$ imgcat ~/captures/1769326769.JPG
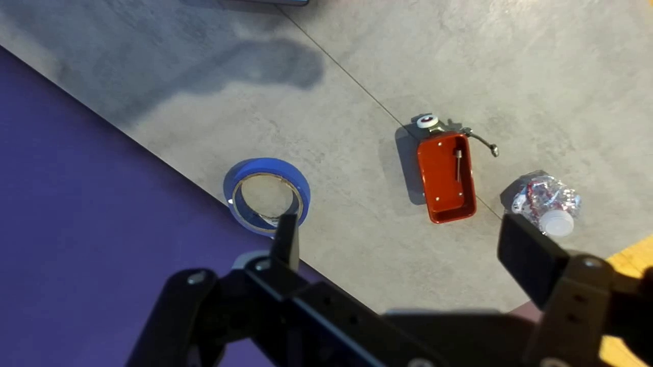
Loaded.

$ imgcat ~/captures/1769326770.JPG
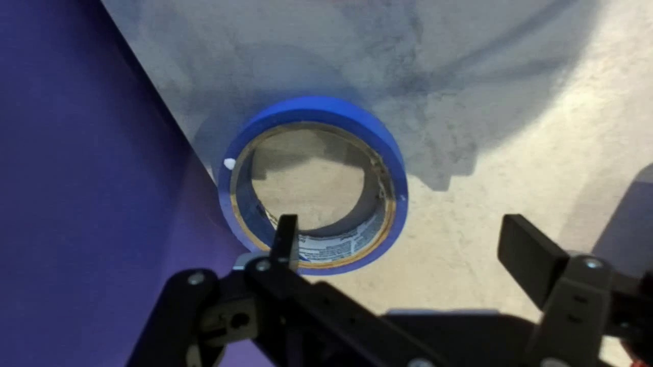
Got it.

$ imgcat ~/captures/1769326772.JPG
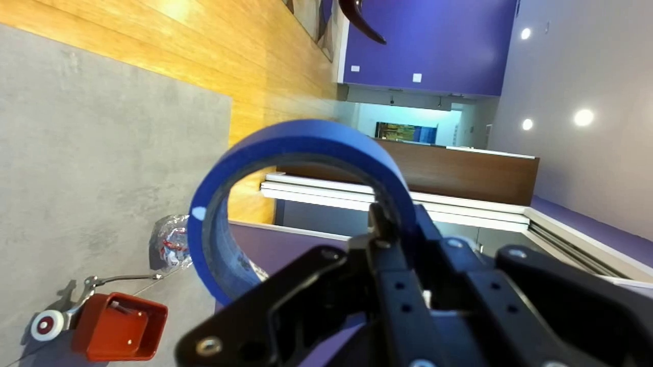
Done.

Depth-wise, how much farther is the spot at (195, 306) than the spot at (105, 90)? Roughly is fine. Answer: 21 cm.
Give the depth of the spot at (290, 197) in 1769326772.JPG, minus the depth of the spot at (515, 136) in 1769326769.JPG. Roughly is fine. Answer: 258 cm.
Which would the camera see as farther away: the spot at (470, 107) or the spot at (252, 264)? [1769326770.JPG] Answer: The spot at (470, 107).
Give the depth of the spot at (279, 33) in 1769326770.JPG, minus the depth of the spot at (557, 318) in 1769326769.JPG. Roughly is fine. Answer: 9 cm.
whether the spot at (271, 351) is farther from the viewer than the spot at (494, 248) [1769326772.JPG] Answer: No.
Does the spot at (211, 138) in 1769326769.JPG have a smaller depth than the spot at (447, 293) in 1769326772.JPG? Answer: No.
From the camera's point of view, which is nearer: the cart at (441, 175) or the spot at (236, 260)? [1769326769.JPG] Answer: The cart at (441, 175).
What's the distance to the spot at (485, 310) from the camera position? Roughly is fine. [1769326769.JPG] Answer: 52 cm.
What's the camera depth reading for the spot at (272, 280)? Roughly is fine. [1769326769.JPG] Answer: 11 cm.
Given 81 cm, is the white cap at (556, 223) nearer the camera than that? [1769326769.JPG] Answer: Yes.
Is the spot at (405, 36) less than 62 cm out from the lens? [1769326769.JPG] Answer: Yes.
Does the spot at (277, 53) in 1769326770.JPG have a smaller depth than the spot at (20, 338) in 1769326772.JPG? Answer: Yes.
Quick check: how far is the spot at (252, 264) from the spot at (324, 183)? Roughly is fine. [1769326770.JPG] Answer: 10 cm.
